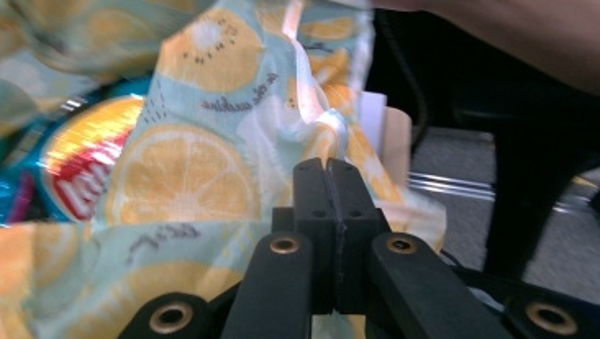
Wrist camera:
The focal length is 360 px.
Input: What is the distance between the camera and pixel 481,164? A rough figure will do.
Output: Its depth is about 146 centimeters.
Input: Distance to pixel 464,185 exceeds distance to pixel 543,259 by how much? A rough figure will do.
Output: Depth difference is 23 centimeters.
Input: Is pixel 513,274 farther from the camera than pixel 318,167, or is it the other way around?
Output: Pixel 513,274 sits farther back.
Input: Distance of pixel 453,194 from the lens? A rough figure will do.
Output: It's 133 centimeters away.
Input: From pixel 464,185, how far is pixel 543,259? A rough figure will do.
Output: That's roughly 35 centimeters.
